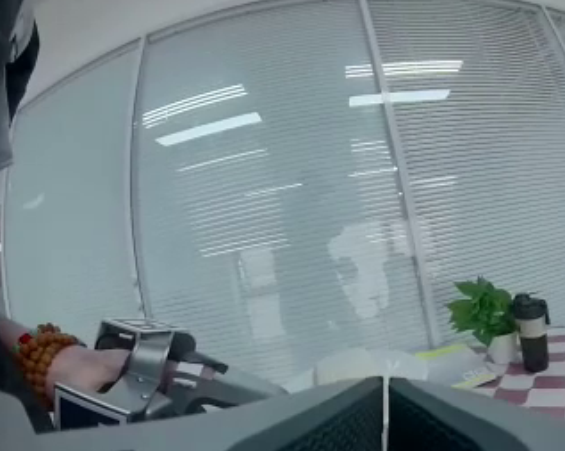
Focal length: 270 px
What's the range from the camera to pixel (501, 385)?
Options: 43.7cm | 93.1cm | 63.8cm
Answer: 43.7cm
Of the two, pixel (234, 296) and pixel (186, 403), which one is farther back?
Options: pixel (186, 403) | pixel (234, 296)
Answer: pixel (234, 296)
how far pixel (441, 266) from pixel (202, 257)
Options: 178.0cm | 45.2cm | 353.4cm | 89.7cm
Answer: 89.7cm
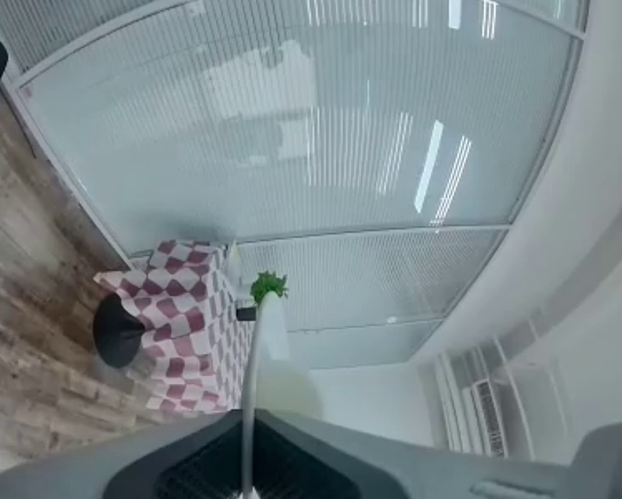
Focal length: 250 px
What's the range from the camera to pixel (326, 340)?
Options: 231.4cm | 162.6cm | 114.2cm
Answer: 231.4cm
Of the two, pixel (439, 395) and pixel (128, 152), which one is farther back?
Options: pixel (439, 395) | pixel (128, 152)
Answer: pixel (439, 395)
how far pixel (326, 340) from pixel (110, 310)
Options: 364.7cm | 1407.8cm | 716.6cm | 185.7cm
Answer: 185.7cm
